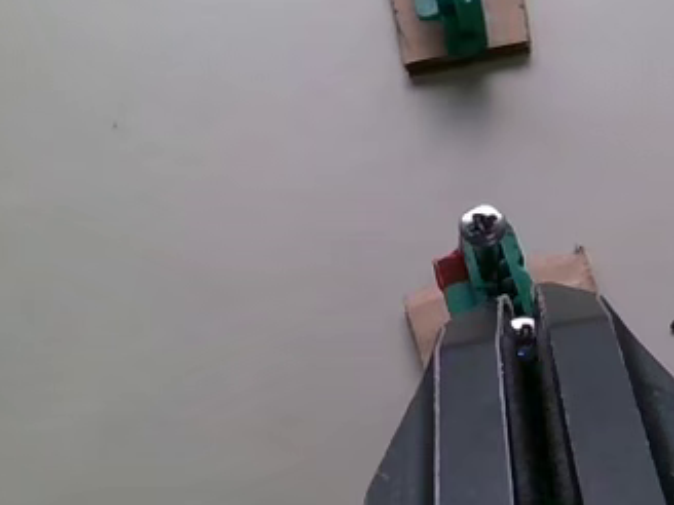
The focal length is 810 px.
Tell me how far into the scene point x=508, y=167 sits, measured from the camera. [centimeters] 13.7 centimeters
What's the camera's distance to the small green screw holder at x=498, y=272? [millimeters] 102 millimeters
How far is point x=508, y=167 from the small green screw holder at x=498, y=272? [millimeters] 40 millimeters
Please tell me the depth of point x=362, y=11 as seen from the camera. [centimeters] 16.3 centimeters
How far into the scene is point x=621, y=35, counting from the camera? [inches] 5.7 inches
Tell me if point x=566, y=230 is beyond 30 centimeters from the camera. no
